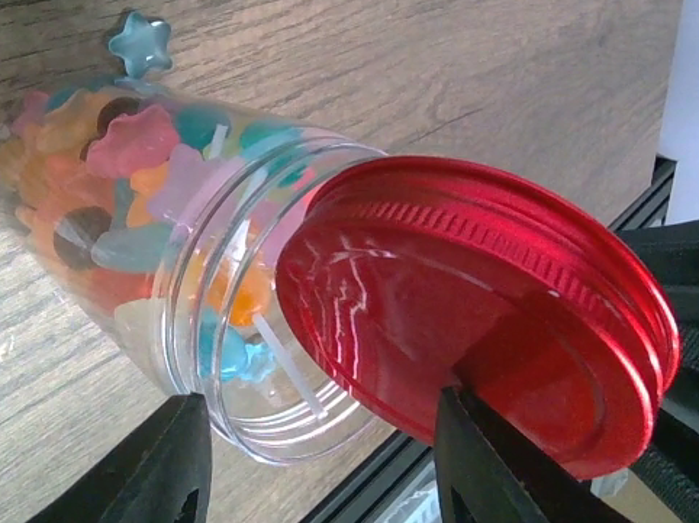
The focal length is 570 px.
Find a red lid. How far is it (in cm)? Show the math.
Location: (432, 274)
Edges: (302, 224), (657, 402)
Span in pixels = √((657 − 302)² + (402 − 224)²) = 397 px
Real span ≈ 5.7 cm
Distance from the camera = focal length × real span ÷ span in pixels = 570 × 5.7 ÷ 397 = 8.2 cm
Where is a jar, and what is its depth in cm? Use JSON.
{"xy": [158, 199], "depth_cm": 11.9}
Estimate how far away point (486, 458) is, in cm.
6.9
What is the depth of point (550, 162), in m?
0.423
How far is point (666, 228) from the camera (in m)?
0.118
